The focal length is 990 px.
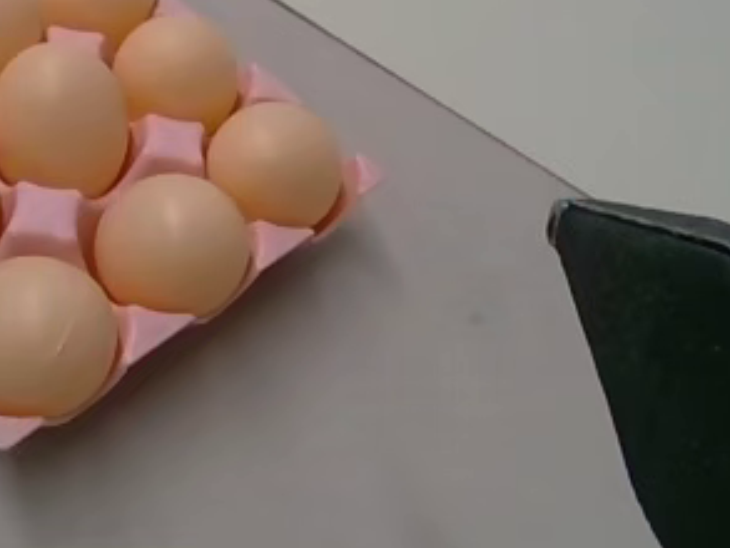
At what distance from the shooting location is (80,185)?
258 millimetres

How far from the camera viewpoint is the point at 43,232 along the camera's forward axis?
240 mm

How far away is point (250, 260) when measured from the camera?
255 mm

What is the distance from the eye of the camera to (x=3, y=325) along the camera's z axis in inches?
8.40

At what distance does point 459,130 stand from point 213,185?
115 millimetres

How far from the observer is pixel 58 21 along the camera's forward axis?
29.4 centimetres

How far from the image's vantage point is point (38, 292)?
217mm

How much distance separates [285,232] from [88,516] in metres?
0.087

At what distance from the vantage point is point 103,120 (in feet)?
0.845

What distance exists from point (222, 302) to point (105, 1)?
11.3 centimetres

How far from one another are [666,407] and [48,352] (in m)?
0.155

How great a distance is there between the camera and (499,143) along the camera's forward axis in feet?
1.153

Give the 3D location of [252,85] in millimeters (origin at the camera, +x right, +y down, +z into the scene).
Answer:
(-34, -58, 298)

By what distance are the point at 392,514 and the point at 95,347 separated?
81 millimetres

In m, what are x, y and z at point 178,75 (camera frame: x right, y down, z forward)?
(-0.053, -0.057, 0.277)

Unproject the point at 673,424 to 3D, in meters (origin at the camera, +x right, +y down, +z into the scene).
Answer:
(0.025, 0.012, 0.088)

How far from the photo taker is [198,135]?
0.905ft
